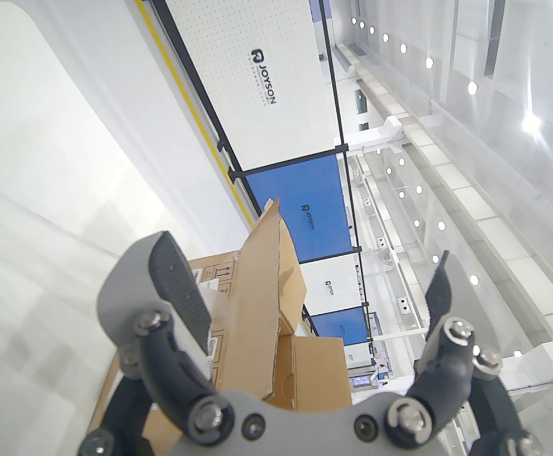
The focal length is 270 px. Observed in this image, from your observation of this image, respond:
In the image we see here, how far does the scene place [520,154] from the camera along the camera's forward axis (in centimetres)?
390.7

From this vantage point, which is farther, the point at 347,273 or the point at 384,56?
the point at 384,56

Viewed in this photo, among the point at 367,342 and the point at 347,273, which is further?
the point at 367,342

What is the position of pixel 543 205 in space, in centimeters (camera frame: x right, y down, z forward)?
(422.2, -37.6, 363.8)

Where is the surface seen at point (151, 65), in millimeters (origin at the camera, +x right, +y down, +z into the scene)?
(-801, -1039, 1799)

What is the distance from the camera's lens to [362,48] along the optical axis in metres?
8.196

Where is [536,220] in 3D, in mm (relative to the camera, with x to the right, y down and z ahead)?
(4270, -147, 3796)

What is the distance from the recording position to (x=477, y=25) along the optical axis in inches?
160.57

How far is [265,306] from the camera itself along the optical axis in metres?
0.263

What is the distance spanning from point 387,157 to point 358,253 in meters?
5.155

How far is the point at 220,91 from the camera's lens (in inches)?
88.02

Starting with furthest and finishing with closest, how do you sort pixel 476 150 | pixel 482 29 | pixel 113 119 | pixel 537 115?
pixel 476 150, pixel 482 29, pixel 537 115, pixel 113 119

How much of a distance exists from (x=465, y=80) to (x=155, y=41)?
5490 mm

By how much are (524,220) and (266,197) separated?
4.520 metres

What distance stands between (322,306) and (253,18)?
3718mm

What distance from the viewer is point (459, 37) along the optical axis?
4.536 meters

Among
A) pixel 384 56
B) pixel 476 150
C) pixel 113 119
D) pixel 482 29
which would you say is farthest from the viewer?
pixel 384 56

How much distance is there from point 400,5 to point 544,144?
16.236 ft

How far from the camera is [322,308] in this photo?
168.80 inches

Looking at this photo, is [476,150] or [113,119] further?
[476,150]

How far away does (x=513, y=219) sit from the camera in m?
4.280

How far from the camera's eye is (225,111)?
234.2cm

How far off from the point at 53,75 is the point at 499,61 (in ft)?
19.267
